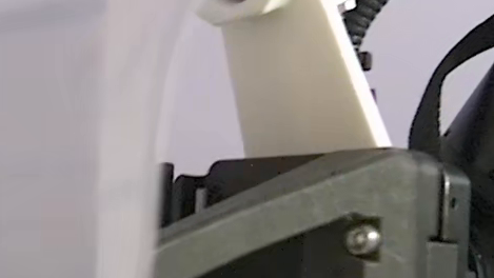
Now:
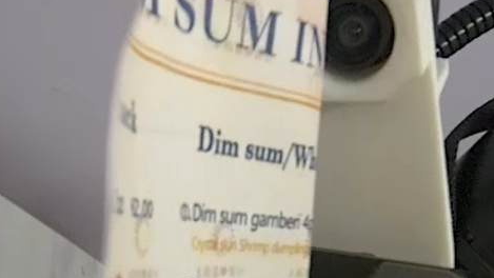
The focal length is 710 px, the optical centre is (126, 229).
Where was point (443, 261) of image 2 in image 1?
moved
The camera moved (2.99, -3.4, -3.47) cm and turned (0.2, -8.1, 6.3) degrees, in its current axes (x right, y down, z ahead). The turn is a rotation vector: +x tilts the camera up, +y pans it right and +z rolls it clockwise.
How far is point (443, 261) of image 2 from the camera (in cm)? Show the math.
In image 1: it moved, so can't triangulate
Depth by eye: about 17.1 cm
